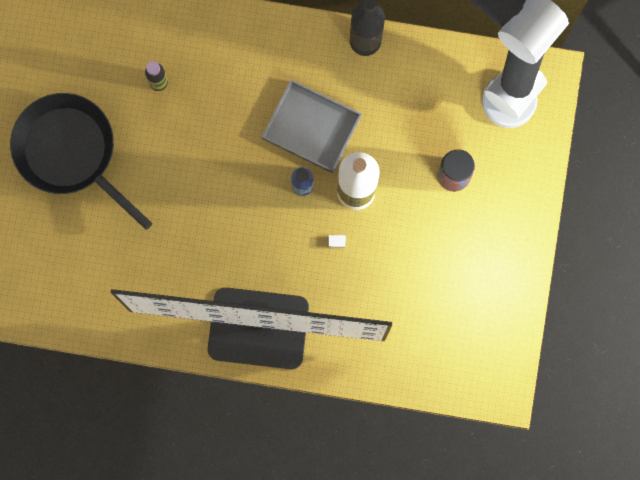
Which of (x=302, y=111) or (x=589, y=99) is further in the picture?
(x=589, y=99)

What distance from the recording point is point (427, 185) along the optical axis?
3.811 m

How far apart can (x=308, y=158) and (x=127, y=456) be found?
46.85 inches

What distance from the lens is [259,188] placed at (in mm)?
3808

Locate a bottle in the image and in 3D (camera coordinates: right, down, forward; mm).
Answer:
[357, 180], at (81, -129, 3540)

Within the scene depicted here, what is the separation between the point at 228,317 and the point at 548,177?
2.759ft

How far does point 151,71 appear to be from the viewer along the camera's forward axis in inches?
146.27

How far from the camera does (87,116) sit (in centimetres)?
382.8

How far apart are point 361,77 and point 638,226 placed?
3.854ft

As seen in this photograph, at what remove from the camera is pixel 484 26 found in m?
4.409

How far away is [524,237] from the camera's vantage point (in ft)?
12.444

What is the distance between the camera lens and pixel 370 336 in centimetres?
359.3

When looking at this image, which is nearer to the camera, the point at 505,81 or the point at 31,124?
the point at 505,81

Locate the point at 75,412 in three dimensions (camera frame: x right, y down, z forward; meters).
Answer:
(-0.680, 0.480, 4.546)

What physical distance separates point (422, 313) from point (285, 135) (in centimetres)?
52.4

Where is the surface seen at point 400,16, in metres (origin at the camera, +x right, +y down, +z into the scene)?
(0.219, -0.608, 4.447)

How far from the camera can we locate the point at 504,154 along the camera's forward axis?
12.542 ft

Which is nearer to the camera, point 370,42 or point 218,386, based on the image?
point 370,42
